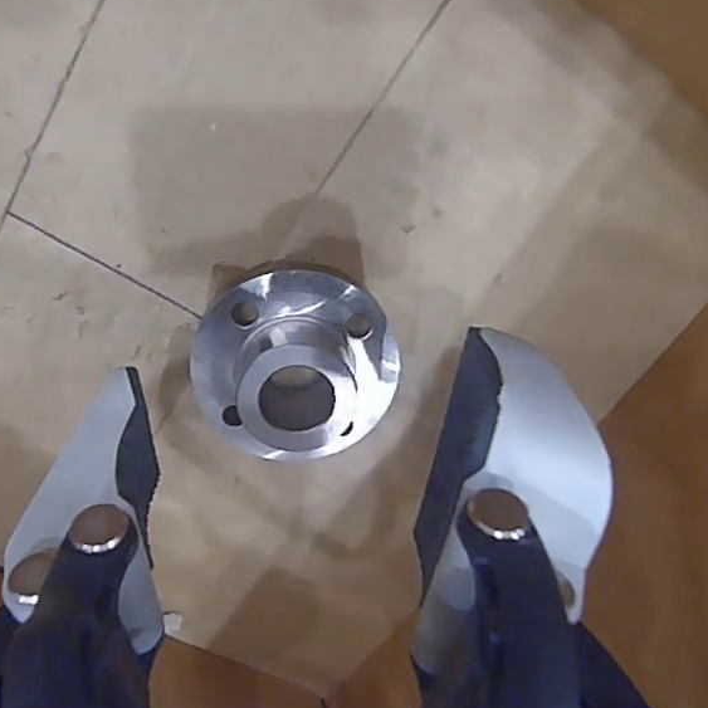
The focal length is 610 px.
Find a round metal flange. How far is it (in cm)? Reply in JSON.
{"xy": [277, 301], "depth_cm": 14.9}
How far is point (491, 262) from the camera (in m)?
0.157
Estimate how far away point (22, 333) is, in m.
0.159
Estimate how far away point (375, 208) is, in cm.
14.9
